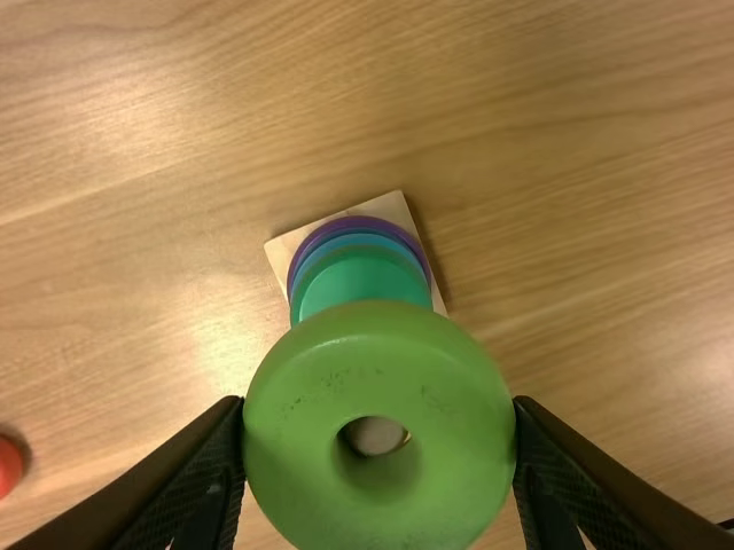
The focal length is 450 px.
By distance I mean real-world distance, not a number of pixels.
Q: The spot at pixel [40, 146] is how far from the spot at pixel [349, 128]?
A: 17.9 centimetres
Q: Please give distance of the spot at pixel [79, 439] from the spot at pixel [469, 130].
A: 31.1 centimetres
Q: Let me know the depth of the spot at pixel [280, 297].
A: 27.6 centimetres
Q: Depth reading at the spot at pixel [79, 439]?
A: 28.3 centimetres
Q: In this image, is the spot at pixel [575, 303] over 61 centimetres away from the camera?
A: no
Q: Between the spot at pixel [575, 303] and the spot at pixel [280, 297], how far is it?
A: 18.6 centimetres
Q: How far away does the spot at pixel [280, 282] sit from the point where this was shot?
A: 25.7 centimetres
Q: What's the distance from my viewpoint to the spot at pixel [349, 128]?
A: 26.3 centimetres
